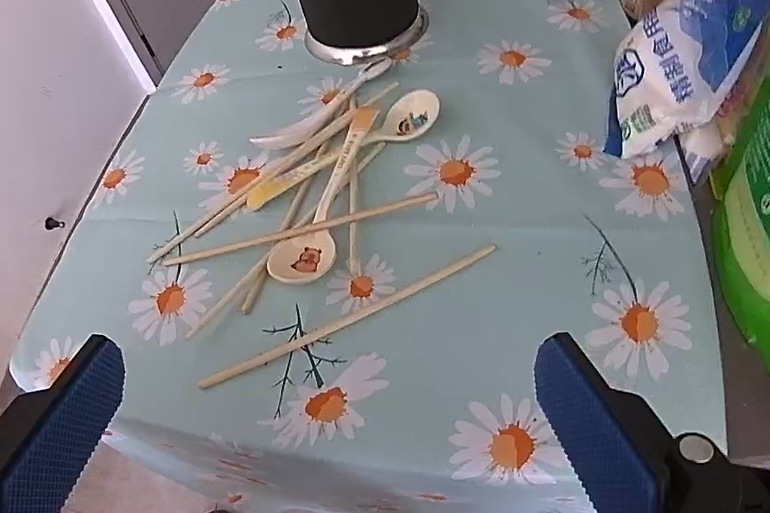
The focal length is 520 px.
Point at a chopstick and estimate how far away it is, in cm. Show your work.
Pixel: (437, 277)
Endpoints: (201, 387), (493, 251)
Size in the image = √((493 - 201)² + (387 - 251)²) = 322 px
Real size ≈ 19.1 cm
Depth = focal length · real size / size in the image = 520 · 19.1 / 322 = 30.8 cm
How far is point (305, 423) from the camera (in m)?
0.26
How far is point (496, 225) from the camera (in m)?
0.31
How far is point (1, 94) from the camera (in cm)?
137.3
